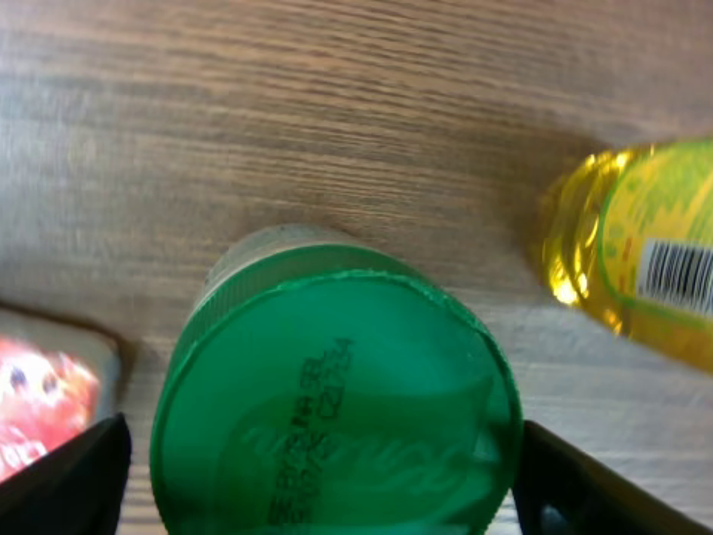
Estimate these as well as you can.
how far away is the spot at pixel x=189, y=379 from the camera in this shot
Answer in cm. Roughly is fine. 7 centimeters
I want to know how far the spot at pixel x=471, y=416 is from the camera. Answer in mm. 83 millimeters
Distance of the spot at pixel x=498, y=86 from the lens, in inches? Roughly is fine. 6 inches
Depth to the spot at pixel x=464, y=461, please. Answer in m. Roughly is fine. 0.09 meters
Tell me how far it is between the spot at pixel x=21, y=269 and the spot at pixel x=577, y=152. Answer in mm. 189 millimeters
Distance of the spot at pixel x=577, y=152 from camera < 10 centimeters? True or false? false
